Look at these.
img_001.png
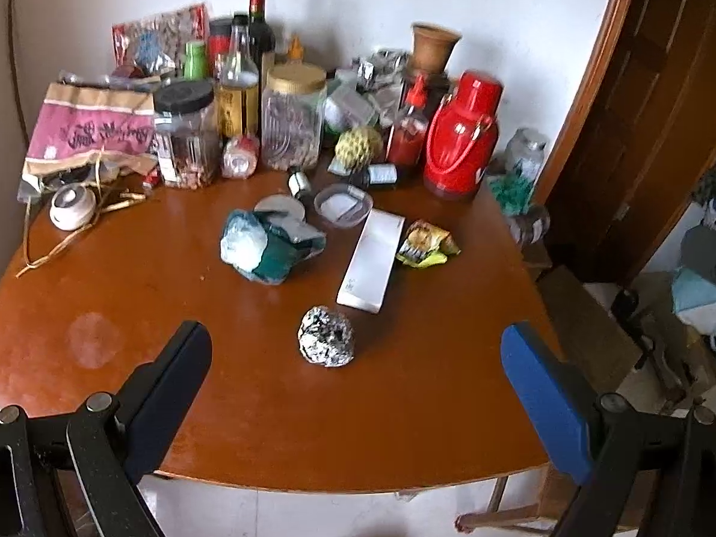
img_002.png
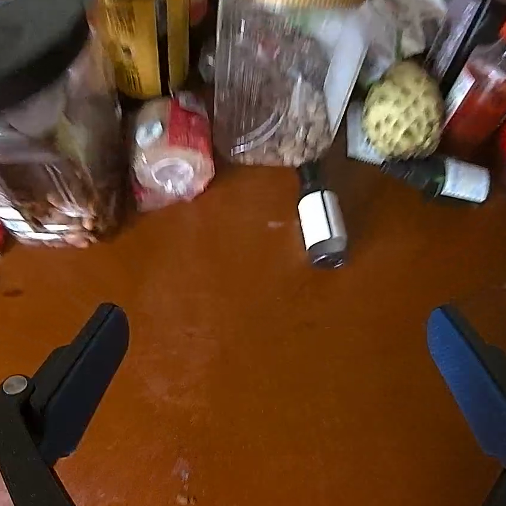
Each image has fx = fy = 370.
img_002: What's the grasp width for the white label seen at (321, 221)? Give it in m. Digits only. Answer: 0.027
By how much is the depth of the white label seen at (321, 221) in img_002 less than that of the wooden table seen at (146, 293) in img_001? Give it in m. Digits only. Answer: 0.144
